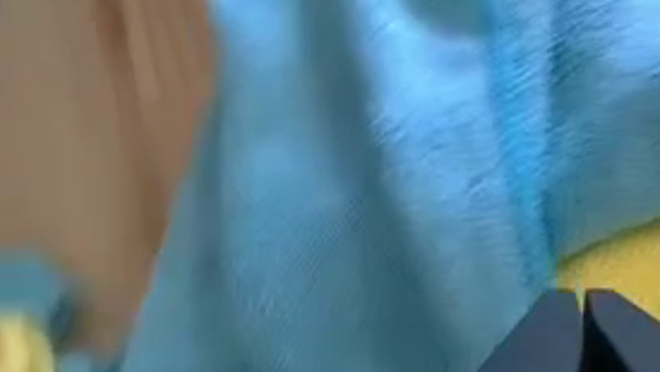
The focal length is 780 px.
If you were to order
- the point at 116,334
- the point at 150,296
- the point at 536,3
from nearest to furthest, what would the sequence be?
the point at 536,3, the point at 150,296, the point at 116,334

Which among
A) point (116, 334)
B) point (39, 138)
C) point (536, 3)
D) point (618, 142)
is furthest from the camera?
point (39, 138)

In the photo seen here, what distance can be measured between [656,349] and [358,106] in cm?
11.0

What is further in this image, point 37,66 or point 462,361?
point 37,66

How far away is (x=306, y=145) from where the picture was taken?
0.19m

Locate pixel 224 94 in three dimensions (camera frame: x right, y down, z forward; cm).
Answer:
(-2.6, -2.4, 21.7)

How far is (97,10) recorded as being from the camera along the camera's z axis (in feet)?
1.28

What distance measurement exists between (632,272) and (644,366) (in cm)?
7.1

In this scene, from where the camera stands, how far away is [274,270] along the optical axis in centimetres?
17.8

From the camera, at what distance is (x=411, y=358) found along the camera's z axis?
0.504 ft

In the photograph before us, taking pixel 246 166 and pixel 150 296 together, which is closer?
pixel 246 166

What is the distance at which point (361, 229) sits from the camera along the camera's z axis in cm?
16.7

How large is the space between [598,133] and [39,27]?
0.33 m

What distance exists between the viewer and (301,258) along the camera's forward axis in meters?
0.17

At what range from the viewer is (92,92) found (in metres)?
0.36

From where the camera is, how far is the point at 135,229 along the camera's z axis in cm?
30.7

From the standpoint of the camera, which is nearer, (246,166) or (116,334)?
(246,166)

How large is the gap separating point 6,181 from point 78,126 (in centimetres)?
3.9

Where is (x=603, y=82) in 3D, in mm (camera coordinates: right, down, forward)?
(55, -21, 149)

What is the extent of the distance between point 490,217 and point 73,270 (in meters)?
0.21

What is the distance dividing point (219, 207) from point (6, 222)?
17.9 cm

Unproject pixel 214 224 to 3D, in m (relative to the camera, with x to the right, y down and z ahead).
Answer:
(-0.027, 0.010, 0.207)

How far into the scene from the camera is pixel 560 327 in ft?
0.28
